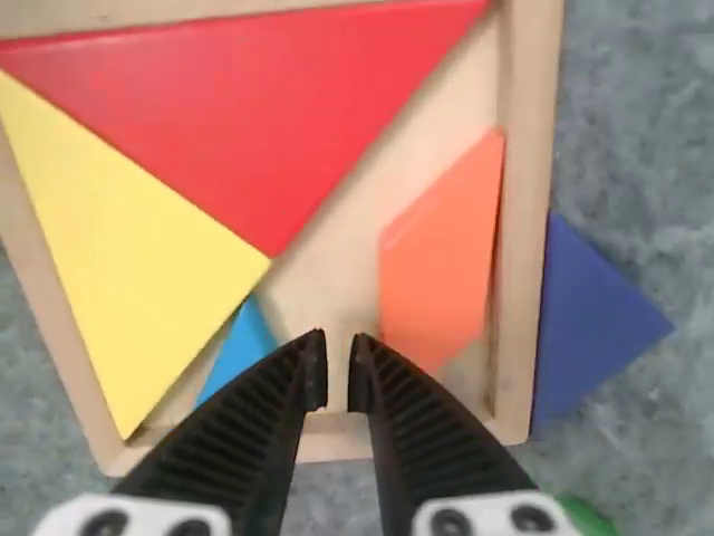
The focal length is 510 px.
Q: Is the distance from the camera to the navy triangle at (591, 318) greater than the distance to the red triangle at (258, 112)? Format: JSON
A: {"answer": true}
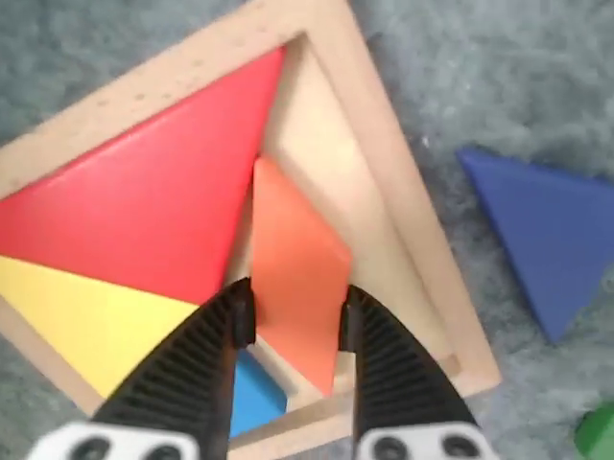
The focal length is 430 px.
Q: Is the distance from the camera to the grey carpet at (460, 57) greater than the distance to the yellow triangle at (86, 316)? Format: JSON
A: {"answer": false}
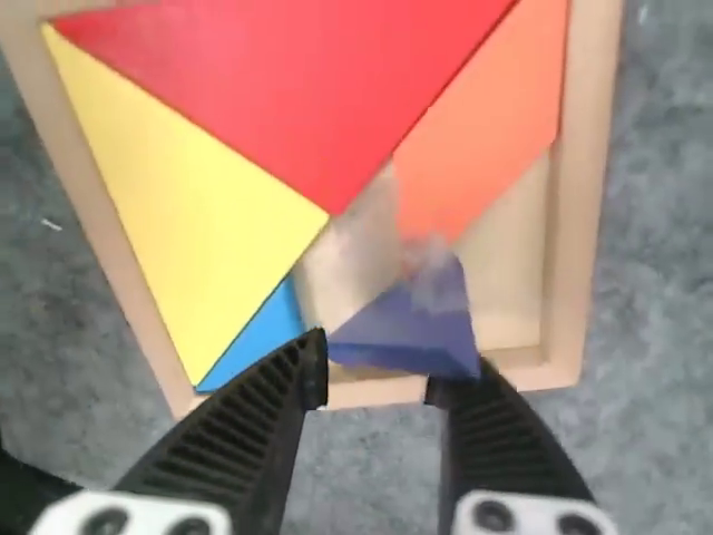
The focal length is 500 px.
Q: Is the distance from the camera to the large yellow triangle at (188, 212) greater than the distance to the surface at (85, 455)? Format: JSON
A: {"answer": false}
